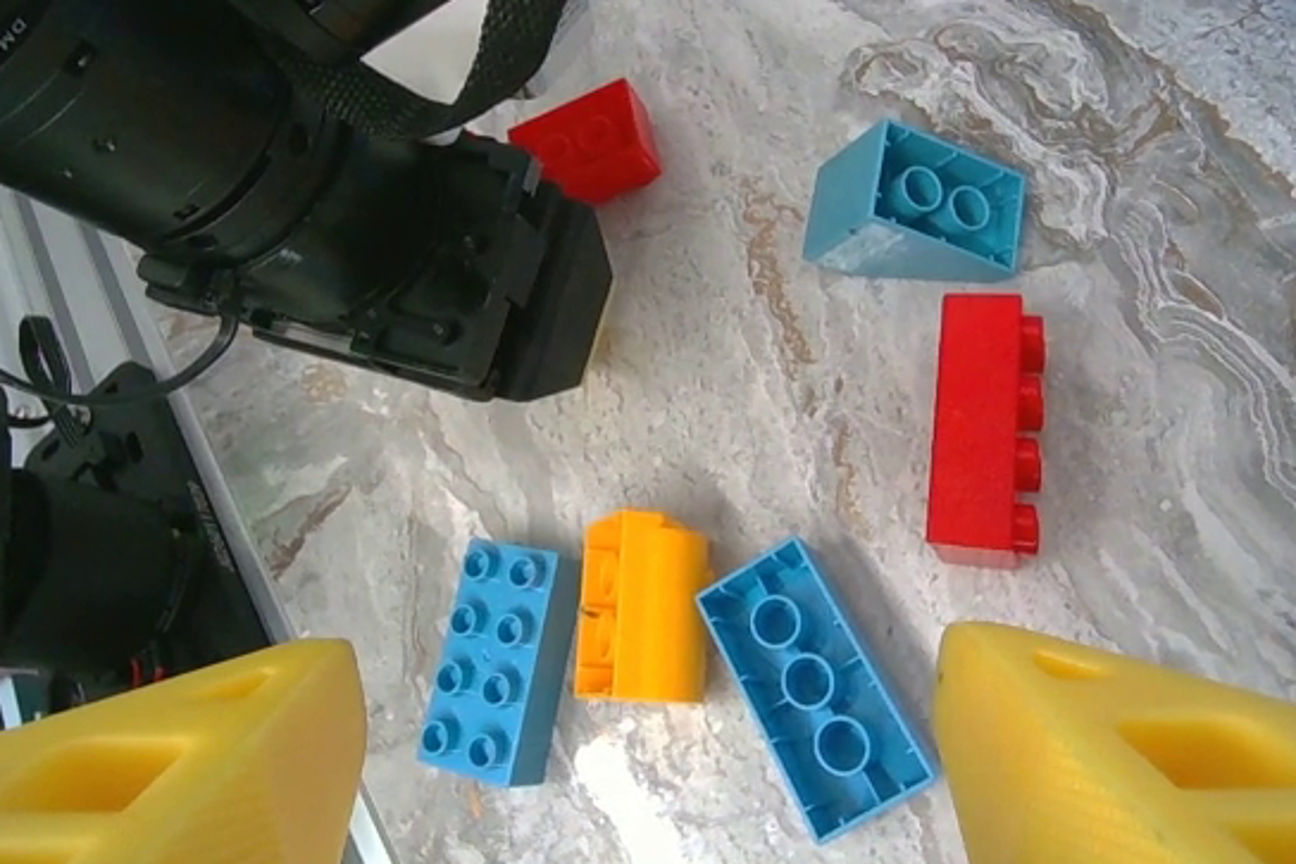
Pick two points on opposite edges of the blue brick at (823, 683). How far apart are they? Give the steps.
Physical size ≈ 3.1 cm
Opposite edges: (758, 722), (868, 657)
Size in pixels = √((868 - 758)² + (722 - 657)²) = 128 px
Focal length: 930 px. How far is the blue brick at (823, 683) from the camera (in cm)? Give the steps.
Depth = focal length × physical size / size in pixels = 930 × 3.1 / 128 = 22.5 cm
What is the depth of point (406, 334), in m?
0.231
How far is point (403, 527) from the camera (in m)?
0.316
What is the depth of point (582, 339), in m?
0.275
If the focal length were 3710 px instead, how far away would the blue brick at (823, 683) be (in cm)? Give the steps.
Depth = focal length × physical size / size in pixels = 3710 × 3.1 / 128 = 89.9 cm
